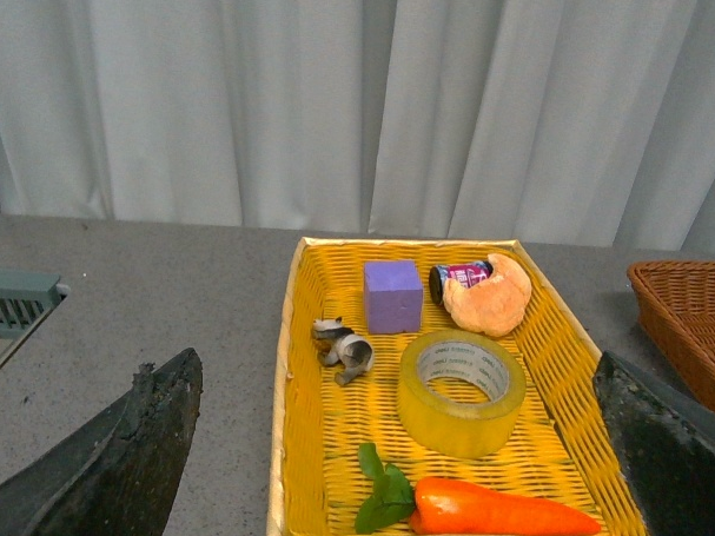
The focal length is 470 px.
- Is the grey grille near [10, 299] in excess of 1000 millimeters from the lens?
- No
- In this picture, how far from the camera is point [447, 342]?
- ~445 millimeters
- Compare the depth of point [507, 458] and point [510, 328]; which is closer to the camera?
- Point [507, 458]
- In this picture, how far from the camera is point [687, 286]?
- ~582 millimeters
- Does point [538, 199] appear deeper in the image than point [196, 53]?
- Yes
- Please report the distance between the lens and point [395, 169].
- ~669 millimeters
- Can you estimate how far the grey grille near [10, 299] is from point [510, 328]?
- ~607 millimeters
